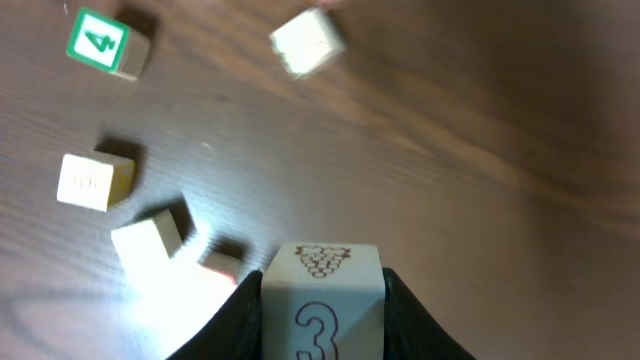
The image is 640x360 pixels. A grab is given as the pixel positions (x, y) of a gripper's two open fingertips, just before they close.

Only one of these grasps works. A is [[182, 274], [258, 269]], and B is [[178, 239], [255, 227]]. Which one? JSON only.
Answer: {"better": "A", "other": "misses"}

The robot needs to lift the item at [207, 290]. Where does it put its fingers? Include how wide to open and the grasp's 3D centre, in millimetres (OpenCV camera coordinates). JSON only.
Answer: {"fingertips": [[195, 304], [245, 239]], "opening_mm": 63, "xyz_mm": [-72, 70, 242]}

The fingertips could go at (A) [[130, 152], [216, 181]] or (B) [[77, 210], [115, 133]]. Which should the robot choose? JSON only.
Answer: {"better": "B", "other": "finger_hits_object"}

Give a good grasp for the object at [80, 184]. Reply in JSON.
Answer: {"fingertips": [[49, 159], [159, 196]]}

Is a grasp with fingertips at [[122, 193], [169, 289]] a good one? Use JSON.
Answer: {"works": false, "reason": "blocked"}

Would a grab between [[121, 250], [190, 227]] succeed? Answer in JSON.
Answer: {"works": true}

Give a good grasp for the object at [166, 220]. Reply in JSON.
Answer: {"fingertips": [[111, 252], [198, 221]]}

